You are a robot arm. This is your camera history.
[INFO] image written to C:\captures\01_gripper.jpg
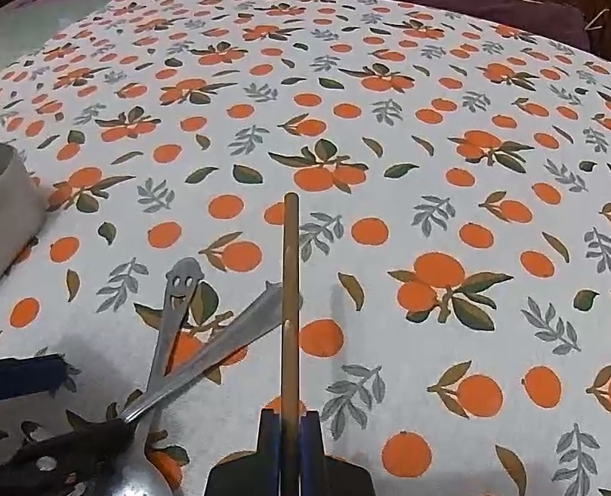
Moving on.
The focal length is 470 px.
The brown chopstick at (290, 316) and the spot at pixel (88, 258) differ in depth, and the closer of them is the brown chopstick at (290, 316).
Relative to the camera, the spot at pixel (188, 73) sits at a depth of 41 centimeters.
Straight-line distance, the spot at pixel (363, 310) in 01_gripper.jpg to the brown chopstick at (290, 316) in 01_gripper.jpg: 9 centimeters.
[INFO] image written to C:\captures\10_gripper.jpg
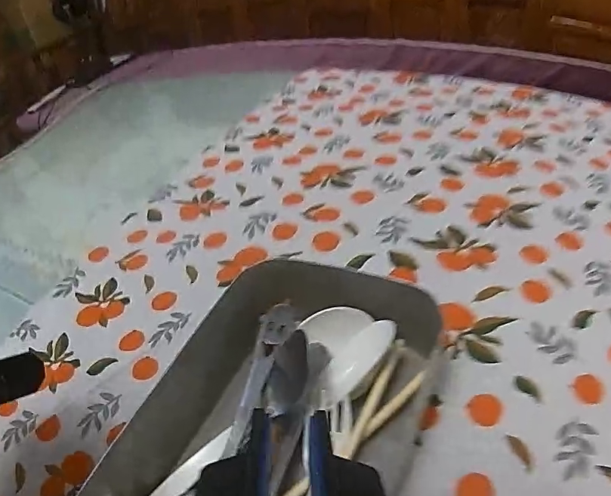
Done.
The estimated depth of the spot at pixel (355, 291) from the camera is 26 centimeters.
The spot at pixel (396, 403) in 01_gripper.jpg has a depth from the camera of 19 centimeters.
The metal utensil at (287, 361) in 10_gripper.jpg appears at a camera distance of 22 centimeters.
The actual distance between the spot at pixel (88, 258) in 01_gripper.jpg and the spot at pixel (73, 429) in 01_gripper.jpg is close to 11 centimeters.
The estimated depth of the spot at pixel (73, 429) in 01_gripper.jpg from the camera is 19 centimeters.
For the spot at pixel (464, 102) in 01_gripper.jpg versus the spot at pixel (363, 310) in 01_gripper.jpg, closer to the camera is the spot at pixel (363, 310) in 01_gripper.jpg.
